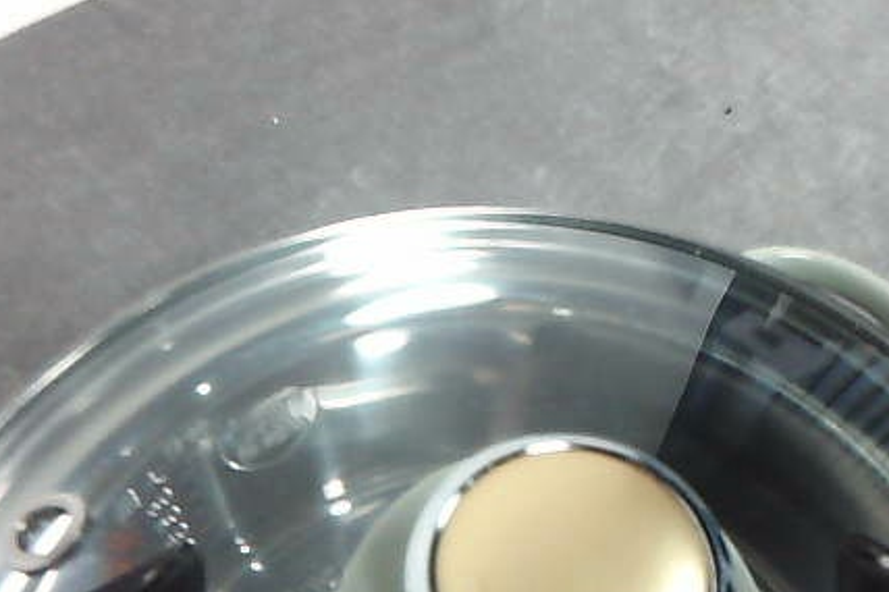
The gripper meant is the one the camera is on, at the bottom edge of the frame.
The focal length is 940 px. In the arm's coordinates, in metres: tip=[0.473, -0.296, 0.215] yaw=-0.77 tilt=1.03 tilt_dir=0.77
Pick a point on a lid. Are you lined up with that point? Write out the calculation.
Lid: pixel (250, 414)
Spot straight below the gripper: (521, 571)
Offset right in the image ≈ -0.060 m
Offset up in the image ≈ 0.071 m
Image right, in the arm's axes = (cos(yaw), sin(yaw)) = (cos(-0.77), sin(-0.77)) = (0.718, -0.696)
Image up, in the arm's axes = (-sin(yaw), cos(yaw)) = (0.696, 0.718)
Move = offset right · image right + offset up · image up = -0.060 · (0.718, -0.696) + 0.071 · (0.696, 0.718) = (0.006, 0.093) m
Goal = tip + move = (0.473, -0.296) + (0.006, 0.093) = (0.479, -0.203) m
Length of the move = √(0.006² + 0.093²) = 0.093 m
Lined up (within 0.02 m)? 0.093 ≥ 0.02, so no
